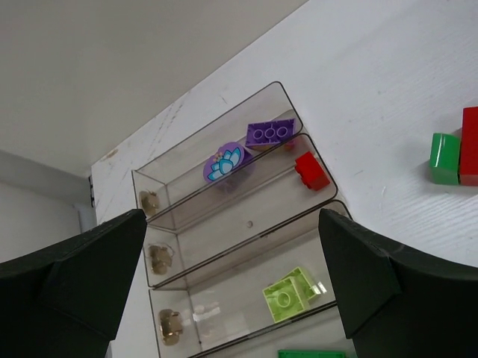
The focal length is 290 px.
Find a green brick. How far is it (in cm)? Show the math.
Pixel: (445, 145)
Edge pixels: (430, 158), (459, 159)
Apparent span = sqrt((459 - 430)^2 + (159 - 158)^2) = 29 px
True span ≈ 2.3 cm
Distance = focal length * true span / apparent span = 290 * 2.3 / 29 = 23.0 cm
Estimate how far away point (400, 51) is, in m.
0.335
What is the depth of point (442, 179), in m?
0.263
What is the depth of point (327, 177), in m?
0.317
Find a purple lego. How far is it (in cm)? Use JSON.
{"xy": [264, 134], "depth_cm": 35.9}
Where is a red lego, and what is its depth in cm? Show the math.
Pixel: (314, 178)
Edge pixels: (300, 157), (320, 188)
Apparent span = sqrt((320 - 300)^2 + (188 - 157)^2) = 37 px
True span ≈ 4.2 cm
Distance = focal length * true span / apparent span = 290 * 4.2 / 37 = 32.9 cm
